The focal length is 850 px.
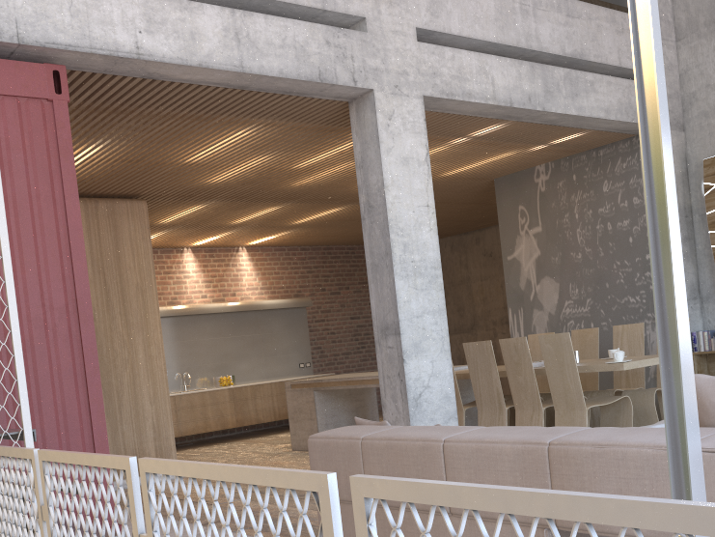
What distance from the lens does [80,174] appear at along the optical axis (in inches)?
335

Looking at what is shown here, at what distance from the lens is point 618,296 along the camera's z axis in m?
9.92

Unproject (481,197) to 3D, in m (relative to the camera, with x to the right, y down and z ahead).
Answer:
(1.82, -1.03, 12.74)

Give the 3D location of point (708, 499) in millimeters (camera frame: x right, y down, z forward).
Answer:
(1213, 795, 2854)

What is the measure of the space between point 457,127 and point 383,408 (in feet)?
9.91

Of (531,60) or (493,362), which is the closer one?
(493,362)

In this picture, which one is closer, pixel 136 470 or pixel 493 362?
pixel 136 470

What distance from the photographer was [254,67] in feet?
20.4

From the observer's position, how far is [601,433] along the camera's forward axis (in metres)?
3.40

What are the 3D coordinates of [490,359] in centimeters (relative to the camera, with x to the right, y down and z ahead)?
(125, 86, 790)

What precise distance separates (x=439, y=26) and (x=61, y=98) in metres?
3.38

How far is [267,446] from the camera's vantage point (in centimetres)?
1183

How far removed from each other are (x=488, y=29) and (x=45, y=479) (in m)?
6.05

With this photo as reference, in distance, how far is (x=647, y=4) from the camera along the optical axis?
236cm

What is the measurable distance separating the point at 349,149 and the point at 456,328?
8768mm

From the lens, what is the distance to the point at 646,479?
9.99 feet

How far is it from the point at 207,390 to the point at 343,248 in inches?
181

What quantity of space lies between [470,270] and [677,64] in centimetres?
745

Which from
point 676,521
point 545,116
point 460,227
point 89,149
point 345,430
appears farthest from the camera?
point 460,227

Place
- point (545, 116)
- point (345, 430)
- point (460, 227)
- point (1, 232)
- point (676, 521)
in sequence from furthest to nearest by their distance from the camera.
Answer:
point (460, 227)
point (545, 116)
point (345, 430)
point (1, 232)
point (676, 521)

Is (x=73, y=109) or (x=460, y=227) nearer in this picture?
(x=73, y=109)

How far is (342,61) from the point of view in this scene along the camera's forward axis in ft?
22.0

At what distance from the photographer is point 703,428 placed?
3169 millimetres
